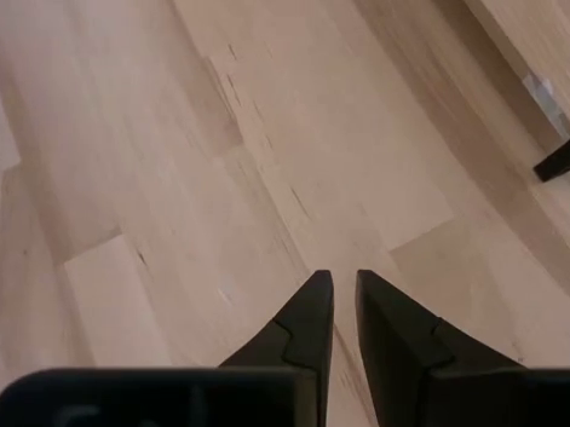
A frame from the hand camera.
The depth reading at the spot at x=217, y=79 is 26.9 cm.
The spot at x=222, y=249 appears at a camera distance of 23.7 cm.
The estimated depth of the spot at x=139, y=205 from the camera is 25.2 cm.
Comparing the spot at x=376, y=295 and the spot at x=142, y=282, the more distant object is the spot at x=142, y=282.
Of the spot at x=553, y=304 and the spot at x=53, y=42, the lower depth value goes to the spot at x=553, y=304.
